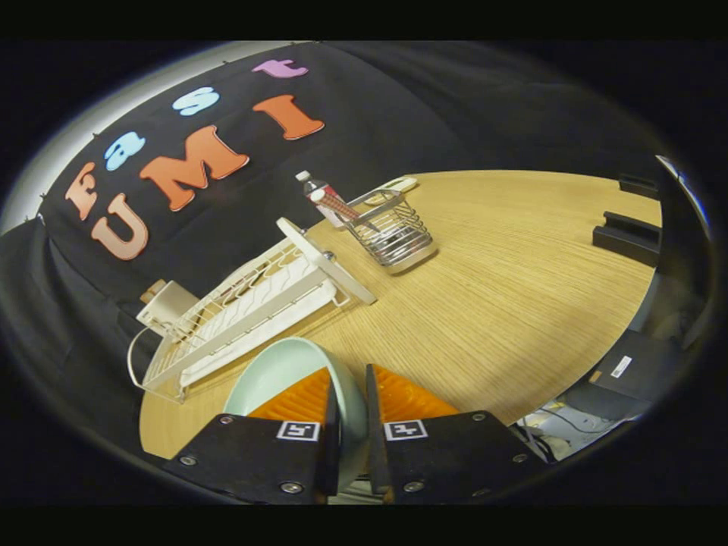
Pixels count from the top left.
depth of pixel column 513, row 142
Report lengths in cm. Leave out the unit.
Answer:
66.5
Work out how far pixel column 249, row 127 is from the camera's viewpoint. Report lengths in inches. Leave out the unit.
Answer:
23.4
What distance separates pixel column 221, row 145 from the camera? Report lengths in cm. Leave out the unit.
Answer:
59.2
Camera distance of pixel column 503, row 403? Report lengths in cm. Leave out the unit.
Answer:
10.0
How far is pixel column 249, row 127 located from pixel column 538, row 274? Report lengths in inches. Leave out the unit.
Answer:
33.4
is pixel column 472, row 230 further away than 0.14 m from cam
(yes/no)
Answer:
yes
